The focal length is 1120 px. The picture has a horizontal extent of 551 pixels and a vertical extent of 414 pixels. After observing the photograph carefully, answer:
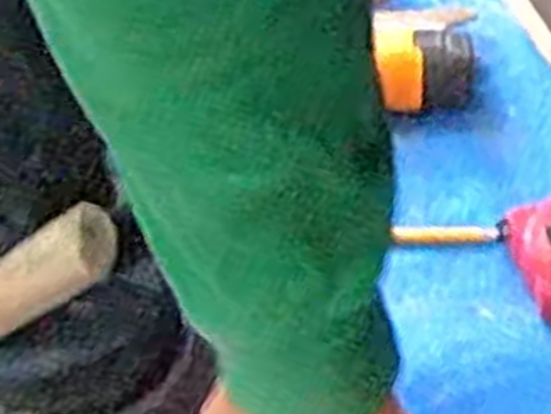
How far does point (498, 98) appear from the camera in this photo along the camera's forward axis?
0.723 meters

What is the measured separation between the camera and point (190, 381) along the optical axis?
56.6 centimetres

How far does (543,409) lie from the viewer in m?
0.585

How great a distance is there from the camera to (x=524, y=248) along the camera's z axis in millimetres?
615

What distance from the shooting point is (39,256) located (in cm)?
45.7

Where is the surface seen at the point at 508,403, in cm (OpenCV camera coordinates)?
(12.3, 10.3, 59.0)

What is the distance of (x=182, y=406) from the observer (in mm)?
568

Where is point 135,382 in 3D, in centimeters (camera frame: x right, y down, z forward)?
(-6.4, 8.2, 54.4)

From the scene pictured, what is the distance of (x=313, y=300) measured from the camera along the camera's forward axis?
343 mm

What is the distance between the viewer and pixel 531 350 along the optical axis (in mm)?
609

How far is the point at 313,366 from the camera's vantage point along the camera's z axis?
35.1 cm
